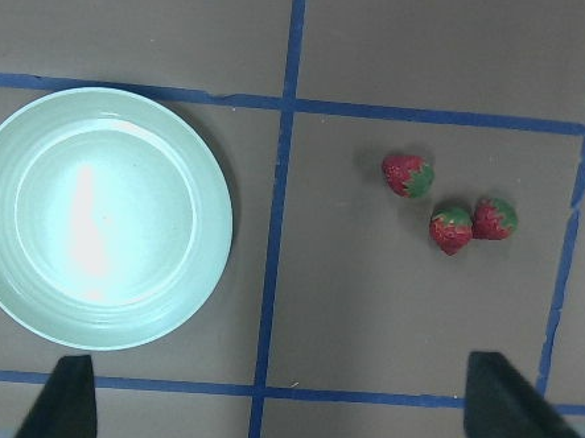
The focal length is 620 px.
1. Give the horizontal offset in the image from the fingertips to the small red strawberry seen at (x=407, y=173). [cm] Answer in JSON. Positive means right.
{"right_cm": 10.9}
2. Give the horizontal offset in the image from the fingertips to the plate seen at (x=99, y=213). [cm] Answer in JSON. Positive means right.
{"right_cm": -12.2}
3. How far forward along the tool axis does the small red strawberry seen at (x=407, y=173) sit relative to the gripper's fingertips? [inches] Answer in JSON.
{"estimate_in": 12.1}
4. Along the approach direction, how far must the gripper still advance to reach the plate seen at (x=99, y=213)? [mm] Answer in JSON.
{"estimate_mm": 313}
